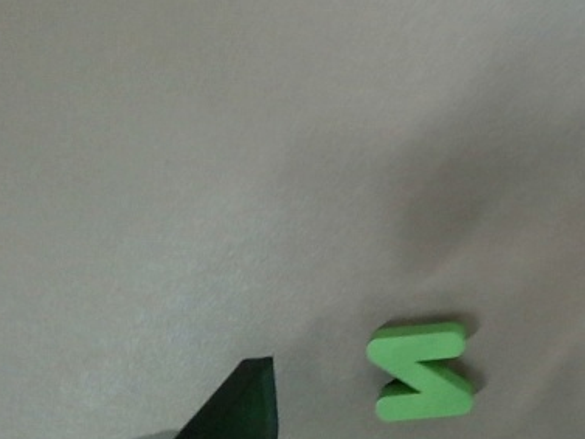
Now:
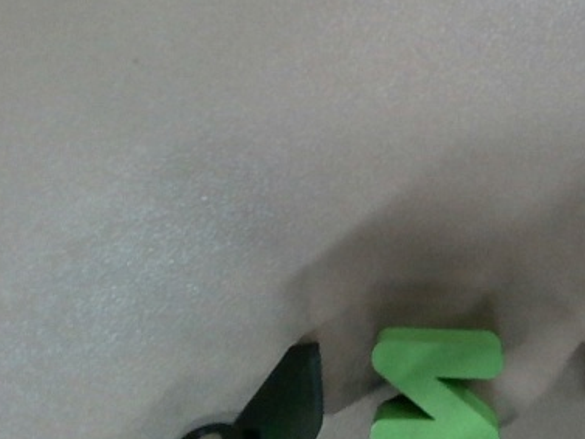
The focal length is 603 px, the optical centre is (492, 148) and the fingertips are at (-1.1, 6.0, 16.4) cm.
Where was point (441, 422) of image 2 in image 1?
[426, 394]
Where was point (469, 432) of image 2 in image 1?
[447, 399]
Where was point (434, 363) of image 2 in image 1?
[413, 351]
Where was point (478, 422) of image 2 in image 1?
[454, 392]
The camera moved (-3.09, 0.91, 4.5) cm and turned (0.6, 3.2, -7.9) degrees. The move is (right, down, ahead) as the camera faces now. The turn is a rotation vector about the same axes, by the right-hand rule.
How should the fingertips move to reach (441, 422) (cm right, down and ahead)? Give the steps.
In image 1: (426, 394)
Lens distortion: small
Without the rotation = (426, 394) rotated by (-0.6, -3.2, 7.9) degrees = (357, 390)
Parallax in x = 357 - 441 = -84 px
Pixels from centre = 357 - 492 = -135 px
Depth = (focal length * move right - pixels from centre * move ahead) / parallax = (603 * (-3.09) - (-135) * 4.5) / (-84) = (-1863.27 - (-607.5)) / (-84) = -1255.77 / (-84) = 14.9 cm
Right of the camera = (x - centre x) * depth / focal length = (441 - 492) * 14.9 / 603 = -1.3 cm
Down from the camera = (y - centre y) * depth / focal length = (422 - 148) * 14.9 / 603 = 6.8 cm
Offset = (right, down, depth) - fingertips = (-1.3, 6.8, 14.9) - (-1.1, 6.0, 16.4) = (-0.2, 0.8, -1.5) cm
If I closed now, would that point be between the fingertips? yes
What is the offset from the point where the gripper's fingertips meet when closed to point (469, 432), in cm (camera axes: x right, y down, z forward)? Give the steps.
In image 1: (447, 399)
Lens distortion: small
Without the rotation = (447, 399) rotated by (-0.6, -3.2, 7.9) degrees = (378, 397)
Parallax in x = 378 - 469 = -91 px
Pixels from centre = 378 - 492 = -114 px
Depth = (focal length * move right - pixels from centre * move ahead) / parallax = (603 * (-3.09) - (-114) * 4.5) / (-91) = (-1863.27 - (-513)) / (-91) = -1350.27 / (-91) = 14.8 cm
Right of the camera = (x - centre x) * depth / focal length = (469 - 492) * 14.8 / 603 = -0.6 cm
Down from the camera = (y - centre y) * depth / focal length = (432 - 148) * 14.8 / 603 = 7.0 cm
Offset = (right, down, depth) - fingertips = (-0.6, 7.0, 14.8) - (-1.1, 6.0, 16.4) = (0.5, 1.0, -1.6) cm
If I closed now, would that point be between the fingertips? yes
